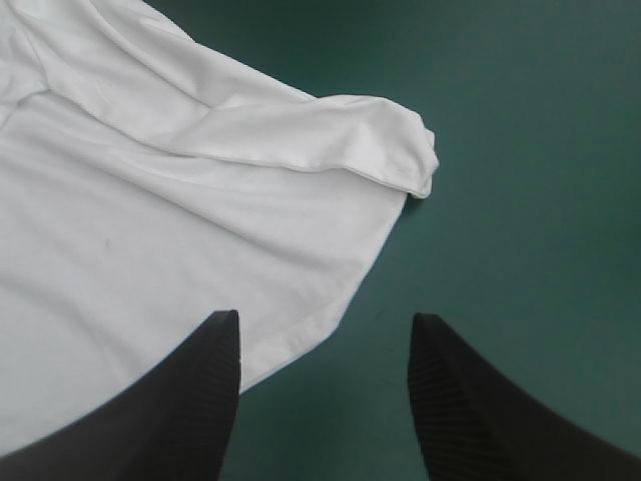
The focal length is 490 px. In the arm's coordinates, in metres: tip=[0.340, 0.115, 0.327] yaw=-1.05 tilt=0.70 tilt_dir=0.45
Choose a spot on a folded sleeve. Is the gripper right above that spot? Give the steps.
Folded sleeve: at (331, 141)
Spot straight below the gripper: (298, 374)
Offset right in the image: about 0.020 m
Offset up in the image: about 0.170 m
Image right, in the arm's axes = (cos(yaw), sin(yaw)) = (cos(-1.05), sin(-1.05)) = (0.498, -0.867)
Image up, in the arm's axes = (-sin(yaw), cos(yaw)) = (0.867, 0.498)
Move = offset right * image right + offset up * image up = 0.020 * (0.498, -0.867) + 0.170 * (0.867, 0.498) = (0.157, 0.067) m
Goal = tip + move = (0.340, 0.115) + (0.157, 0.067) = (0.497, 0.182) m
Length of the move = sqrt(0.157^2 + 0.067^2) = 0.171 m
Lined up (within 0.02 m)? 0.171 >= 0.02, so no
